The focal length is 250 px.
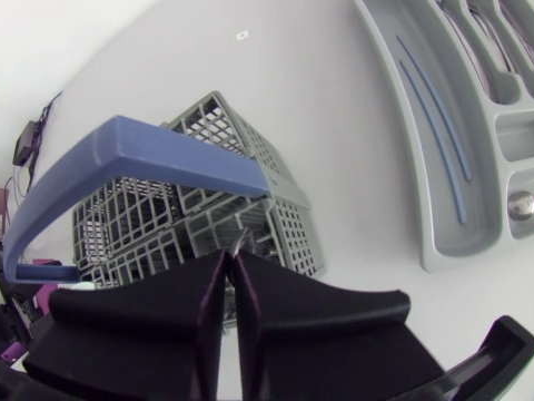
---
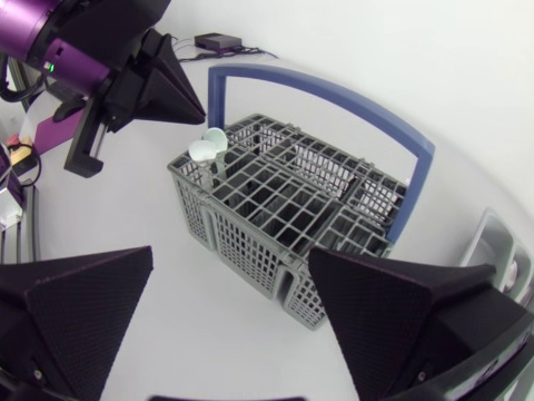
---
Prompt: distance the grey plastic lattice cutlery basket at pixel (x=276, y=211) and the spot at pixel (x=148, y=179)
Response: roughly 11.2 inches

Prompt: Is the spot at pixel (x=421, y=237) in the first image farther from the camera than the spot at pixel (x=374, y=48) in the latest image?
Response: no

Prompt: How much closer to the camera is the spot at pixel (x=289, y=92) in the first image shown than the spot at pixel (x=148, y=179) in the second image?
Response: 5.0 inches

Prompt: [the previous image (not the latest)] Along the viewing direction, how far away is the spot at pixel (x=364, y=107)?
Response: roughly 9.3 inches

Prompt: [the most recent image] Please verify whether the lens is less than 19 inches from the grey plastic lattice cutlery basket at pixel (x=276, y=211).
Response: yes

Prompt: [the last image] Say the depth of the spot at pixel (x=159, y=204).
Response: roughly 14.3 inches

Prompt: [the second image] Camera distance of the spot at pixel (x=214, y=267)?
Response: roughly 11.8 inches

